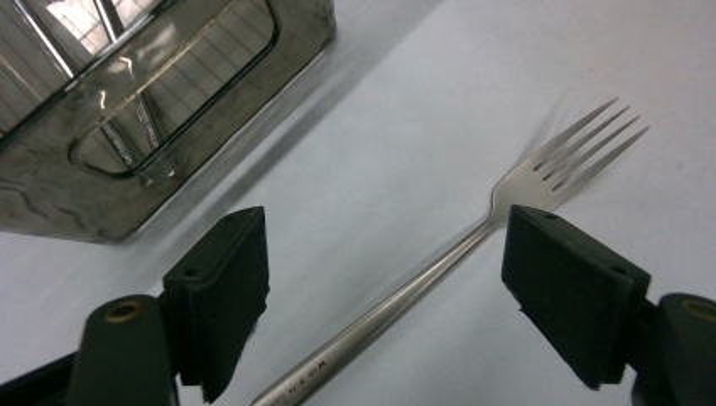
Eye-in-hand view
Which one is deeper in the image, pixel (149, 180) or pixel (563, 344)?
Pixel (149, 180)
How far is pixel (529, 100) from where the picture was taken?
17.0 centimeters
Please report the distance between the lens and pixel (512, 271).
9.7 centimeters
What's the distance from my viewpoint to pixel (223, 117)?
15.6 centimeters
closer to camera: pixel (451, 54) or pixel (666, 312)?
Pixel (666, 312)
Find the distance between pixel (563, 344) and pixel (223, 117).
14.4 centimeters
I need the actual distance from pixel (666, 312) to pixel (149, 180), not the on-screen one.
16.3 centimeters
